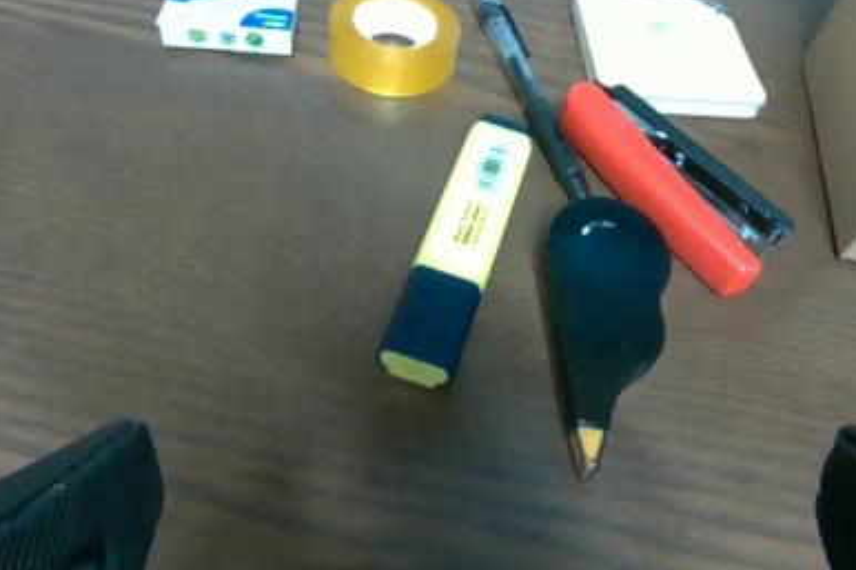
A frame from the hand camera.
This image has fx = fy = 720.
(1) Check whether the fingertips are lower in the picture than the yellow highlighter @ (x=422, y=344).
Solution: yes
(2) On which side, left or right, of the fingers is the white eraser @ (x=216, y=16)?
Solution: left
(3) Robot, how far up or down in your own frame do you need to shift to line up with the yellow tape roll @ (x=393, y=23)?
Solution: 0.8 cm up
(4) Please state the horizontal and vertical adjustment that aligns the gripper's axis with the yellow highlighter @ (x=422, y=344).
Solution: 1.8 cm left, 5.9 cm down
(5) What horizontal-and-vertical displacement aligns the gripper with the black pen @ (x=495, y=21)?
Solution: 0.5 cm right, 0.4 cm up
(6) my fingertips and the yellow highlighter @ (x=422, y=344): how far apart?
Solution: 12.3 cm
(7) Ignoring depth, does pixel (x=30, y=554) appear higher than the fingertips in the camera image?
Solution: no
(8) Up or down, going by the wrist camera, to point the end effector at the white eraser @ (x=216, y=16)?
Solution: up
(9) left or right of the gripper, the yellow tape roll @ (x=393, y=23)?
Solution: left
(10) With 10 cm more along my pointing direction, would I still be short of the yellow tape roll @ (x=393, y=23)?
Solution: yes
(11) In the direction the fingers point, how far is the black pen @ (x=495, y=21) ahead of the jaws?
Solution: 26.7 cm
